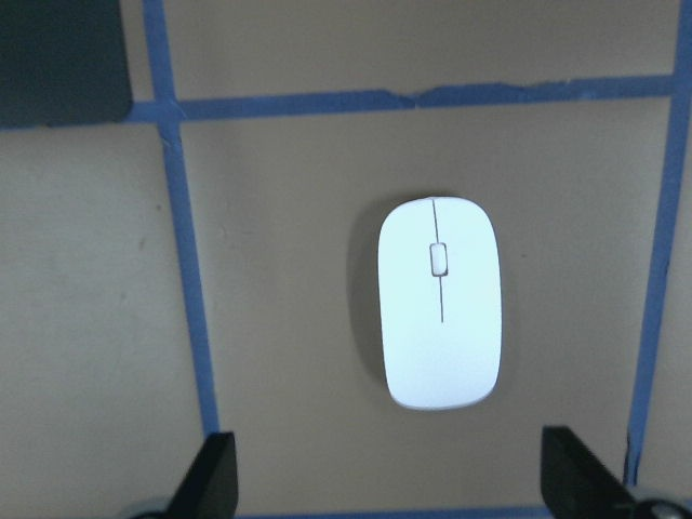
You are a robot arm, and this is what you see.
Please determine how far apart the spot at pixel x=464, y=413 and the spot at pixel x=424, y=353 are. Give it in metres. 0.057
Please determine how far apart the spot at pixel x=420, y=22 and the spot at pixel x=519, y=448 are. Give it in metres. 0.233
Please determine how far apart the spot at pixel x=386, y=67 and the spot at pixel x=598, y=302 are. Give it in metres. 0.160
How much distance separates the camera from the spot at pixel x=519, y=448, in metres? 0.289
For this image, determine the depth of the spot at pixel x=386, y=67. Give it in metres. 0.229
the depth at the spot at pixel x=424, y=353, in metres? 0.252
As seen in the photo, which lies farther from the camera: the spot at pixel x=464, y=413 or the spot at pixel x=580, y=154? spot at pixel x=464, y=413
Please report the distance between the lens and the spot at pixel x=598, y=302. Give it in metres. 0.261
